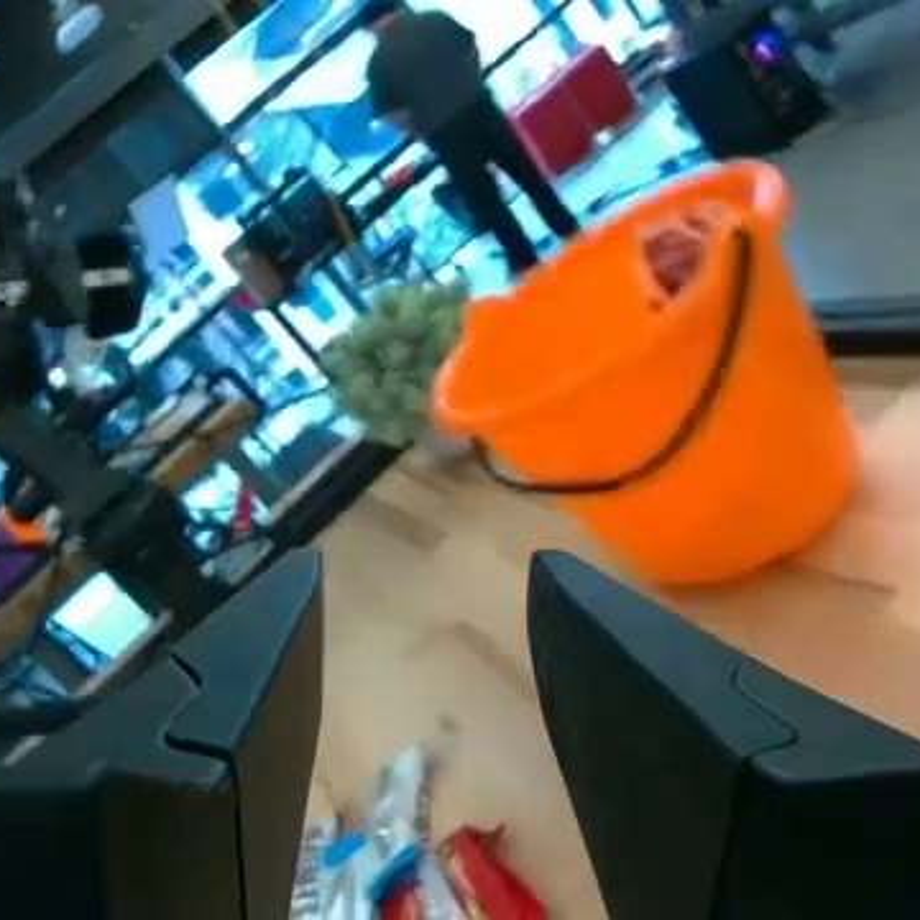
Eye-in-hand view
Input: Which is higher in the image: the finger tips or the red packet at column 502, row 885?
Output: the finger tips
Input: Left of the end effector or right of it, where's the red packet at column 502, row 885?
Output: right
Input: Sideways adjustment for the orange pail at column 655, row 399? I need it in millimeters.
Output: 91 mm to the right
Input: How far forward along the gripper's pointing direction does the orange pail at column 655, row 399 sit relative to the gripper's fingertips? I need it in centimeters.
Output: 18.6 cm
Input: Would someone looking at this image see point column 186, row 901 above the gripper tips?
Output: no
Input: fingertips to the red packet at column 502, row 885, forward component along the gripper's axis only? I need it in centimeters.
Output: 12.7 cm
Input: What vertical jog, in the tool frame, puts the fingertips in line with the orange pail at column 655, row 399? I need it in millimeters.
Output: 30 mm down
